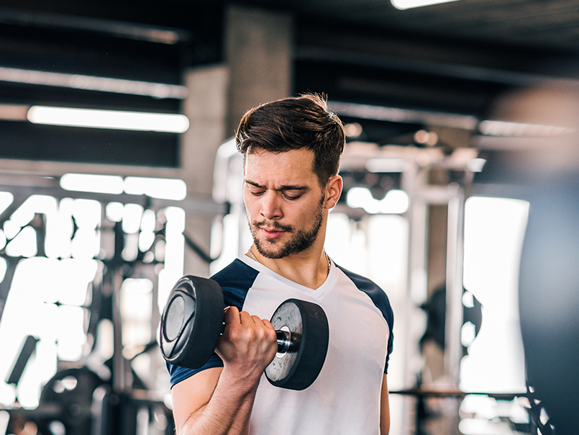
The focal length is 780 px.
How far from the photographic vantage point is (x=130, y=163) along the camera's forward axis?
31.0 ft

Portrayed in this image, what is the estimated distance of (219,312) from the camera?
1058 millimetres

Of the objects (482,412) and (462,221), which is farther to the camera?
(482,412)

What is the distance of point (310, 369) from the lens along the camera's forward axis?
3.66 ft

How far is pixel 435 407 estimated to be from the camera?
7228 millimetres

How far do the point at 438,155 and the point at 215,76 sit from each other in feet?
6.10

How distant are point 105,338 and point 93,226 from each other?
6.34m

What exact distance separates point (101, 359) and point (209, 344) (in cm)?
350

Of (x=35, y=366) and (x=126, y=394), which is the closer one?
(x=126, y=394)

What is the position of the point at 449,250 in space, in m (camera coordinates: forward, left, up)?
(4.95, -1.01, -0.21)

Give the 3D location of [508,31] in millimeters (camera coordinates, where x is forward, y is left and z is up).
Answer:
(6513, -1820, 1548)

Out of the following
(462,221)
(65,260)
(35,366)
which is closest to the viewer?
(65,260)

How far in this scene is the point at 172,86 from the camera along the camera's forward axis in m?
7.17

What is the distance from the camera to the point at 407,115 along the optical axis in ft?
28.3

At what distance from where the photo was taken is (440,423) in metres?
7.98

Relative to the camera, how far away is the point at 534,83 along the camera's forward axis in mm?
7280

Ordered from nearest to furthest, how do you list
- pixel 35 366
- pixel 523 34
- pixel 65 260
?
pixel 65 260 < pixel 523 34 < pixel 35 366

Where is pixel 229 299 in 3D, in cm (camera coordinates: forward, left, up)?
(126, 10, -13)

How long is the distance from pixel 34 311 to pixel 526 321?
166 inches

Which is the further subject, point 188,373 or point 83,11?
point 83,11

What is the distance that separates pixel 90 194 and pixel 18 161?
5.76 m

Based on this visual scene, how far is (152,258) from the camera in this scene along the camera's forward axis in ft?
13.5

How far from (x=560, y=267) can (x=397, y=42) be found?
6.39m
